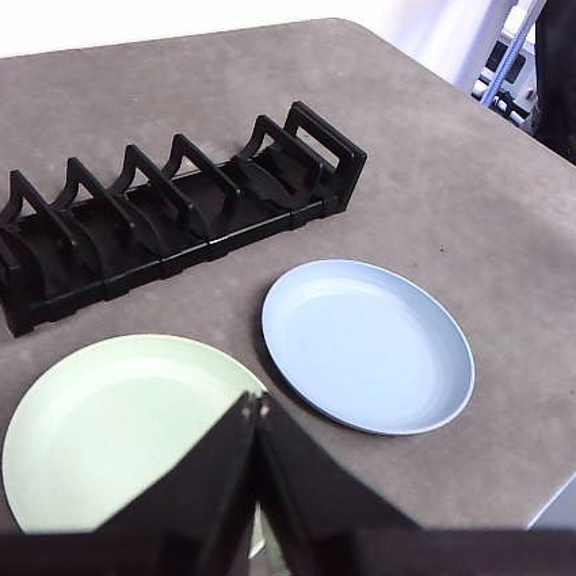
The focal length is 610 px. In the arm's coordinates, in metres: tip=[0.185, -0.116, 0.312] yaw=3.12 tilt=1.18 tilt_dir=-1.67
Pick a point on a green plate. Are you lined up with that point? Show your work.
Green plate: pixel (124, 408)
Going straight down, the gripper lands: below the picture
Offset right in the picture ≈ -0.043 m
Offset up in the picture ≈ 0.205 m
Picture right, in the arm's axes = (cos(yaw), sin(yaw)) = (cos(3.12), sin(3.12)) = (-1.000, 0.022)
Picture up, in the arm's axes = (-sin(yaw), cos(yaw)) = (-0.022, -1.000)
Move = offset right * picture right + offset up * picture up = -0.043 * (-1.000, 0.022) + 0.205 * (-0.022, -1.000) = (0.038, -0.206) m
Target = tip + move = (0.185, -0.116) + (0.038, -0.206) = (0.223, -0.322) m
Distance to move = sqrt(0.038^2 + (-0.206)^2) = 0.209 m
Lined up (within 0.02 m)? 0.209 >= 0.02, so no
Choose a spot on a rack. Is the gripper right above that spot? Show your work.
Rack: pixel (72, 254)
Going straight down, the gripper lands: below the picture
Offset right in the picture ≈ -0.104 m
Offset up in the picture ≈ 0.302 m
Picture right, in the arm's axes = (cos(yaw), sin(yaw)) = (cos(3.12), sin(3.12)) = (-1.000, 0.022)
Picture up, in the arm's axes = (-sin(yaw), cos(yaw)) = (-0.022, -1.000)
Move = offset right * picture right + offset up * picture up = -0.104 * (-1.000, 0.022) + 0.302 * (-0.022, -1.000) = (0.097, -0.304) m
Target = tip + move = (0.185, -0.116) + (0.097, -0.304) = (0.282, -0.420) m
Distance to move = sqrt(0.097^2 + (-0.304)^2) = 0.319 m
Lined up (within 0.02 m)? 0.319 >= 0.02, so no
